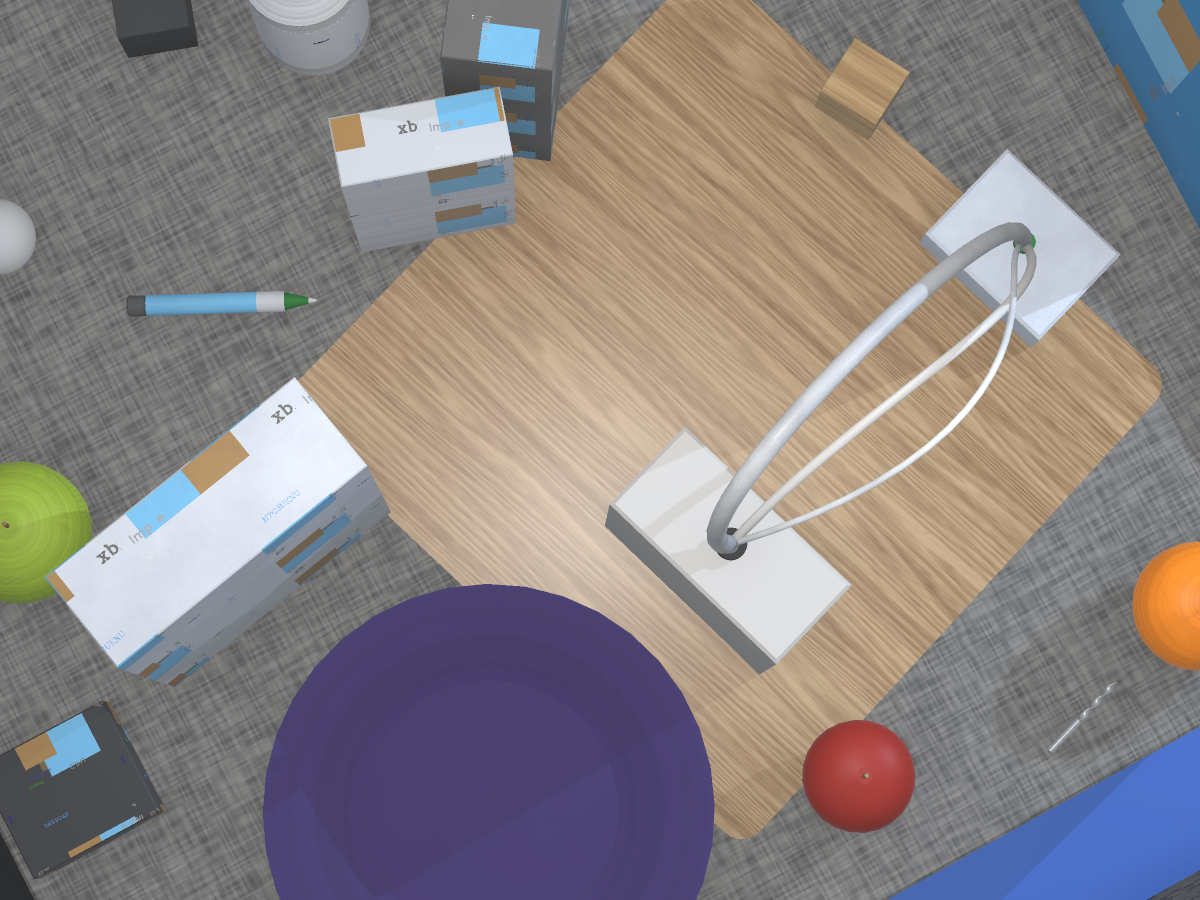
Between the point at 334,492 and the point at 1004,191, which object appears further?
the point at 1004,191

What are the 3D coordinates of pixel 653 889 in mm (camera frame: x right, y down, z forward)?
(30, 250, 1561)

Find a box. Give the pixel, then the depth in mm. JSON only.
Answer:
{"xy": [426, 169], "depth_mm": 1448}

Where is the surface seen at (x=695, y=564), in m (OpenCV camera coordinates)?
(0.052, 0.062, 1.479)

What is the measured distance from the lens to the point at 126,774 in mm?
1546

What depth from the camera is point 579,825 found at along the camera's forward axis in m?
1.573

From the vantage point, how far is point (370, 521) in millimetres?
1569

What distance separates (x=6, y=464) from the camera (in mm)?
1545

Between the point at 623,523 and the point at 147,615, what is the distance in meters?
0.280

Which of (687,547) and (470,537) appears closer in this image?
(687,547)

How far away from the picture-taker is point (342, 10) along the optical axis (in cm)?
153.4

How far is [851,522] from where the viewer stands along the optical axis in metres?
1.603

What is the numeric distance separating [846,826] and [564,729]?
17.1 cm

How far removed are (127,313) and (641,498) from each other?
33.8 centimetres

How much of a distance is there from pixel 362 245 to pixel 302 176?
6.2cm

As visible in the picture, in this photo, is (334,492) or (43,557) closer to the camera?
(334,492)

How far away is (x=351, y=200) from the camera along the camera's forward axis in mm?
1482

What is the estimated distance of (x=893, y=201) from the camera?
64.13 inches
